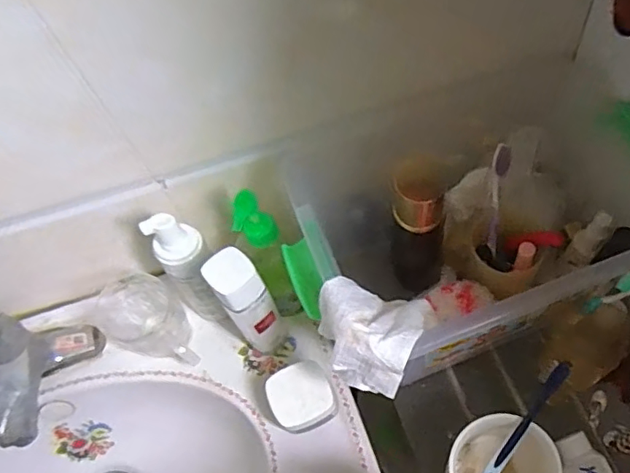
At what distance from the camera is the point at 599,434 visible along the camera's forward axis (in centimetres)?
52.4

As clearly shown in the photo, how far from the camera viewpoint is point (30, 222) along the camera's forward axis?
561 mm

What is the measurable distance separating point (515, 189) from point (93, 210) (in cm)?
41.1

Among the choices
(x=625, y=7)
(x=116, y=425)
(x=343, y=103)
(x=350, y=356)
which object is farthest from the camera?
(x=116, y=425)

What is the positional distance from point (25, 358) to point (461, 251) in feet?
1.507

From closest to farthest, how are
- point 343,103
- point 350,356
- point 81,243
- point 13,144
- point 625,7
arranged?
1. point 625,7
2. point 350,356
3. point 13,144
4. point 343,103
5. point 81,243

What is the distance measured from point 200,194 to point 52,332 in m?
0.240

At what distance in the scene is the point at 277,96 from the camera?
0.535 meters

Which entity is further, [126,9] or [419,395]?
[419,395]

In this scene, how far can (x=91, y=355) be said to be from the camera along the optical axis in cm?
66.0

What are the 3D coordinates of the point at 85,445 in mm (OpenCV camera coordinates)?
(-262, 250, 694)

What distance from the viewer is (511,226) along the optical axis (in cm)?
58.6

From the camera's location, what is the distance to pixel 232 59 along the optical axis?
496 mm

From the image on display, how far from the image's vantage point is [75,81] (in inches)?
18.77

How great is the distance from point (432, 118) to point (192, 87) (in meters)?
0.226

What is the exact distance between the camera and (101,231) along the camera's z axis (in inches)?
24.31

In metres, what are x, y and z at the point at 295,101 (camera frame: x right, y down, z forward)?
(-0.011, -0.117, 0.544)

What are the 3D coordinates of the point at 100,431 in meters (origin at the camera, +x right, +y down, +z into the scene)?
(-0.245, 0.233, 0.694)

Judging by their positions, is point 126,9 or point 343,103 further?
point 343,103

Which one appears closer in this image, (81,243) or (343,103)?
(343,103)

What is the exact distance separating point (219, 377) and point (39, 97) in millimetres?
307

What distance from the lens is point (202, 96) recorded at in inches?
20.36

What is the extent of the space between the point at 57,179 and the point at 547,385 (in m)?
0.451
